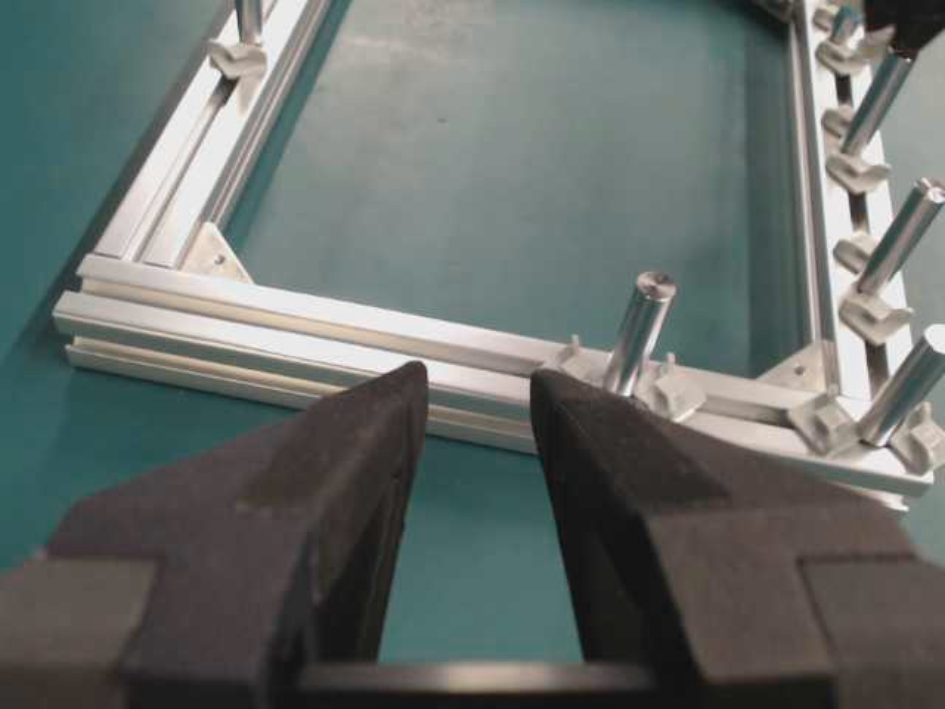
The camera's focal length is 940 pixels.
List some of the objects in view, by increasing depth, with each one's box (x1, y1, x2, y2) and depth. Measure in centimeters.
- silver metal rod: [859, 325, 945, 446], 28.4 cm
- silver metal rod: [602, 272, 676, 397], 28.8 cm
- gray plastic clip: [889, 402, 945, 474], 31.6 cm
- gray plastic clip: [787, 386, 859, 455], 32.1 cm
- silver metal rod: [856, 179, 945, 295], 32.2 cm
- gray plastic clip: [633, 353, 707, 422], 32.7 cm
- gray plastic clip: [542, 334, 602, 386], 33.0 cm
- aluminum frame: [53, 0, 933, 510], 33.1 cm
- gray plastic clip: [839, 288, 914, 347], 35.1 cm
- silver metal rod: [842, 50, 914, 157], 37.0 cm
- gray plastic clip: [833, 232, 879, 275], 37.0 cm
- gray plastic clip: [827, 152, 892, 195], 39.5 cm
- gray plastic clip: [207, 40, 267, 80], 40.6 cm

